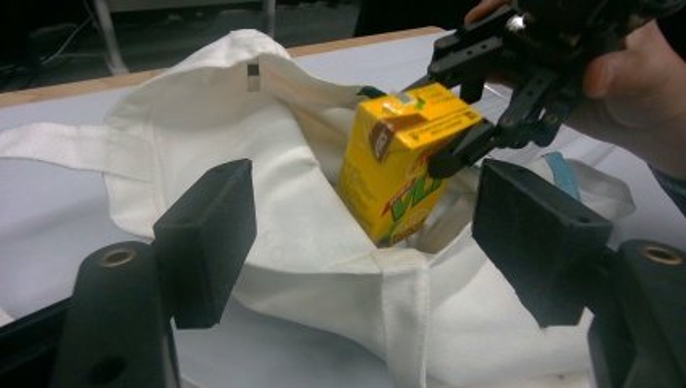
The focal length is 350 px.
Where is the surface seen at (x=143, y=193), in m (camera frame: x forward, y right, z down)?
(0.189, -0.108, -0.001)

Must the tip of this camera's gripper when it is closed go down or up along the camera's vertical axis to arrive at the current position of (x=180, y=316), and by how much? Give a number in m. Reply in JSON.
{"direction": "down", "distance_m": 0.032}

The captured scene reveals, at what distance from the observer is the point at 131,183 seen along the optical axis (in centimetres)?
18.5

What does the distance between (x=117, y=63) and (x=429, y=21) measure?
1.287m

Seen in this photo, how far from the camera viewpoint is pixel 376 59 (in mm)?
557

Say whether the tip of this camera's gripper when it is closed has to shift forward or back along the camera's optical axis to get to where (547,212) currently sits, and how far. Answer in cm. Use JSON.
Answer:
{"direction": "back", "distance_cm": 3.3}

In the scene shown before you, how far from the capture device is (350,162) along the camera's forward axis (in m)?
0.207

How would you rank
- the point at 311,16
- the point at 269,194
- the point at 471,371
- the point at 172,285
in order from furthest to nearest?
the point at 311,16 > the point at 269,194 > the point at 471,371 > the point at 172,285

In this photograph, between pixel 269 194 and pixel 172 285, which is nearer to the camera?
pixel 172 285

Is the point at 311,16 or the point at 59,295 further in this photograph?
the point at 311,16

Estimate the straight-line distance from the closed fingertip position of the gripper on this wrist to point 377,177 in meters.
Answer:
0.087

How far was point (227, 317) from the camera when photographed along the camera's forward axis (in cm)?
22.4

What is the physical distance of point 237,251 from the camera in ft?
0.301

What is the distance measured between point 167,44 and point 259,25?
1.656ft

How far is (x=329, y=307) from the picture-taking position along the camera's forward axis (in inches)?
7.21

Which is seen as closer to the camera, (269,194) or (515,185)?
(515,185)

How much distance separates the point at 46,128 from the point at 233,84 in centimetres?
11.0

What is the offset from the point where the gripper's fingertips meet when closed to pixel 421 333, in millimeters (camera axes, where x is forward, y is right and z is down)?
(46, 30, 66)

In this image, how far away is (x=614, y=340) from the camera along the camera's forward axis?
2.51 inches

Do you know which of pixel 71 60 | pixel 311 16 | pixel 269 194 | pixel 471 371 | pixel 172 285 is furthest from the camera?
pixel 311 16

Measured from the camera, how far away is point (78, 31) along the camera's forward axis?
5.276 feet

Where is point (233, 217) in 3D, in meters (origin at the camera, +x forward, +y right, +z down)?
(0.090, -0.028, 0.006)

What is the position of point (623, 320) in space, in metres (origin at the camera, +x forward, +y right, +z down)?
(0.062, 0.050, 0.022)

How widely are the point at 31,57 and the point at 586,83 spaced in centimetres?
188.9

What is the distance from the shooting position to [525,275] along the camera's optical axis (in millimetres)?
83

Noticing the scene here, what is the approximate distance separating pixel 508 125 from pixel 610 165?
35.7 cm

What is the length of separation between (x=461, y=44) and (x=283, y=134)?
5.26 inches
